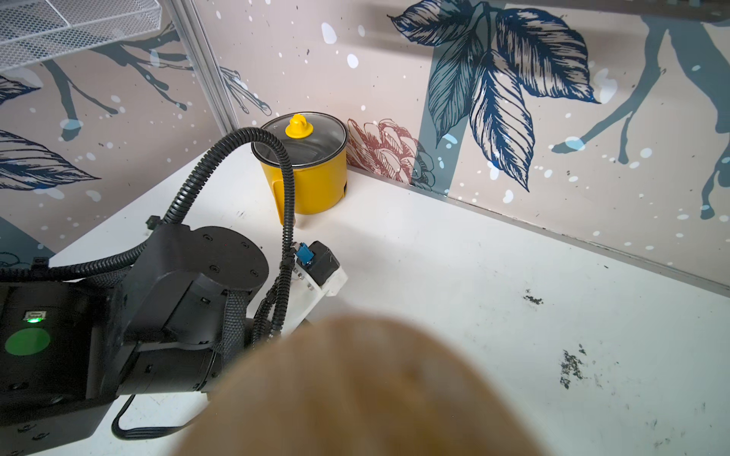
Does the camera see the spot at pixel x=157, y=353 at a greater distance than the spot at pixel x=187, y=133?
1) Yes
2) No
2)
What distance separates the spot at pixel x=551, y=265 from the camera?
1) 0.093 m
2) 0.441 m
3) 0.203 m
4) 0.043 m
2)
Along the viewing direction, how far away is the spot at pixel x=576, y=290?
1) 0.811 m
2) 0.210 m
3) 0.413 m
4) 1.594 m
3)
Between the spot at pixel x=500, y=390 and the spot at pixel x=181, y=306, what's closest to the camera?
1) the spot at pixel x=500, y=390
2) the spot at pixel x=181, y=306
2)
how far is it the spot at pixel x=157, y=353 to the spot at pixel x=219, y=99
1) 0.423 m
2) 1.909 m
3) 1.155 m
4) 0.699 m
4)
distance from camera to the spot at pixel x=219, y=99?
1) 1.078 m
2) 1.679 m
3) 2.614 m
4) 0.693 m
4)
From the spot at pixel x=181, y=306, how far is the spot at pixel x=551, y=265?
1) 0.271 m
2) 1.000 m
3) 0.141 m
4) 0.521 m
4)
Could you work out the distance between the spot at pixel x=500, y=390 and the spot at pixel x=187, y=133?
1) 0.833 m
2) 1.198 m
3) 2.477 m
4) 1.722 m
1)
